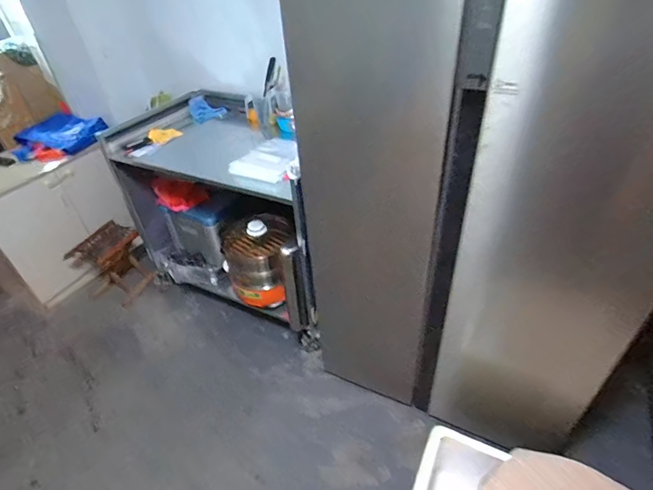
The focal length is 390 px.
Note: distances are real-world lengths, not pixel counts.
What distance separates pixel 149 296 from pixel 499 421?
1684 mm

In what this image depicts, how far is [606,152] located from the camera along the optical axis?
134.1cm

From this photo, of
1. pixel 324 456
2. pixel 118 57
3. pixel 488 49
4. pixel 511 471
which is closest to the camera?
pixel 488 49

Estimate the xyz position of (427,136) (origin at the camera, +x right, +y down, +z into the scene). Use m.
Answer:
(0.238, -0.257, 0.920)

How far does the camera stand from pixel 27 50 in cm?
201.9

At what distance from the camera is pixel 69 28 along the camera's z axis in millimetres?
1866

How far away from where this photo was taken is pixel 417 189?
1035 mm

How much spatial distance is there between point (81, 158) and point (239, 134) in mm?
868

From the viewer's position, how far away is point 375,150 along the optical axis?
105.8 cm

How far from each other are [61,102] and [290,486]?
2262 millimetres

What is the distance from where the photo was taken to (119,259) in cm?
210.8

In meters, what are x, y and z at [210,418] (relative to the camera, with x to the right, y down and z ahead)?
(-0.471, 0.703, 1.579)

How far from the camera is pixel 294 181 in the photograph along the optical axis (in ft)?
3.986

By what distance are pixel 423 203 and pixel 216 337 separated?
124.0cm

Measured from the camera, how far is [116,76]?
203.2 centimetres

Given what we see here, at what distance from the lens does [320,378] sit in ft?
5.325

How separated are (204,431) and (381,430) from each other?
0.700 meters

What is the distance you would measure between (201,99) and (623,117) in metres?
1.708

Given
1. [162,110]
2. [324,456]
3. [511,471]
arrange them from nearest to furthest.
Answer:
[511,471], [324,456], [162,110]

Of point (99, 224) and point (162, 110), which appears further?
point (99, 224)

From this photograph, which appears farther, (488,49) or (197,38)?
(197,38)

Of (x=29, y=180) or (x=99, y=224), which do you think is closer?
(x=29, y=180)

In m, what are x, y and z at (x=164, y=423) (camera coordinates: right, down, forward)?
(-0.657, 0.722, 1.579)
